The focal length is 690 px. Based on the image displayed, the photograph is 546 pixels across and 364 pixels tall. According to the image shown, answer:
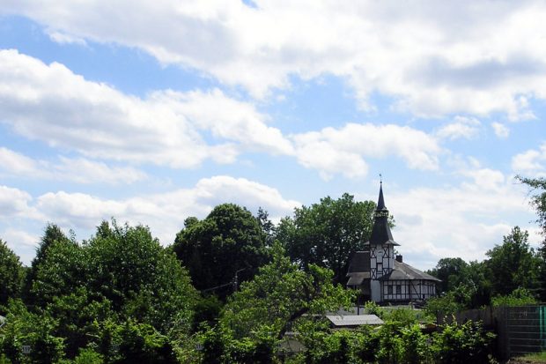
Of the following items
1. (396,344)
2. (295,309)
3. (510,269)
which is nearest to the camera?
(396,344)

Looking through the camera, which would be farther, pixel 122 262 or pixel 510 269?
pixel 510 269

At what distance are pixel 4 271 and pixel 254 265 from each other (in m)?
23.4

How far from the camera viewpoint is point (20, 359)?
2480cm

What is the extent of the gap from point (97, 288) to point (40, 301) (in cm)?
316

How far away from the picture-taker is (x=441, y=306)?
52.2m

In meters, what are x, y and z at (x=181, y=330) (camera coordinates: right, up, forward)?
(-3.61, -5.90, 27.19)

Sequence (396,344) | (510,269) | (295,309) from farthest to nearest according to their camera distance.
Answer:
(510,269)
(295,309)
(396,344)

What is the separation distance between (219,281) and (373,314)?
22027mm

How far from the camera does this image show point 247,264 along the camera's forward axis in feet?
212

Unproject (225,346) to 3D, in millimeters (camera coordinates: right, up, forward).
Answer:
(-1591, -5461, 22734)

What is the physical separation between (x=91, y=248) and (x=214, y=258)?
31646 mm

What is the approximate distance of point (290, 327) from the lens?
2980 centimetres

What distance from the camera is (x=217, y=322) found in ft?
80.4

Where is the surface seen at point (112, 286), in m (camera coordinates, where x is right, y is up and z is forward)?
(-7.23, -4.71, 30.84)

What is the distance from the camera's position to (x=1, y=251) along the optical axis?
6506 cm

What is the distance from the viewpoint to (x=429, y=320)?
34.4m

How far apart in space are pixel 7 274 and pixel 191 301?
36404 millimetres

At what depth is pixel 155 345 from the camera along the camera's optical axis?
2223 cm

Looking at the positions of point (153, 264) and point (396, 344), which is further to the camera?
point (153, 264)

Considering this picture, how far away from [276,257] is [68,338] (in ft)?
31.7

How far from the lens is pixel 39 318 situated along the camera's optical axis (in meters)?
27.3

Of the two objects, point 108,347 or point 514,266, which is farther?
point 514,266
